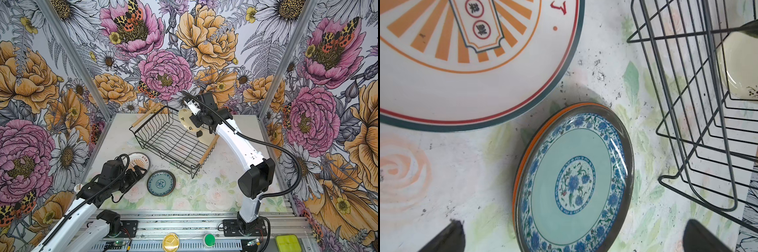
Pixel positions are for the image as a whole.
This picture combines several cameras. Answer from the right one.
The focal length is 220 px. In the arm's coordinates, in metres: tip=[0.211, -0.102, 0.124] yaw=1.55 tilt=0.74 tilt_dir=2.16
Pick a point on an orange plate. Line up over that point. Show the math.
Orange plate: at (537, 136)
Where the gripper would land: (488, 164)
Gap right in the picture ≈ 0.032 m
Gap up in the picture ≈ 0.023 m
Picture right, in the arm's axes = (cos(yaw), sin(yaw)) = (cos(1.55), sin(1.55)) = (0.021, 1.000)
Picture up, in the arm's axes = (-sin(yaw), cos(yaw)) = (-1.000, 0.021)
Move = gap right · picture right + gap up · picture up = 0.032 · (0.021, 1.000) + 0.023 · (-1.000, 0.021) = (-0.022, 0.032) m
Goal = tip + move = (0.211, -0.102) + (-0.022, 0.032) = (0.189, -0.070) m
Length of the move = √((-0.022)² + 0.032²) = 0.039 m
Already lined up (within 0.02 m)? 0.039 ≥ 0.02, so no
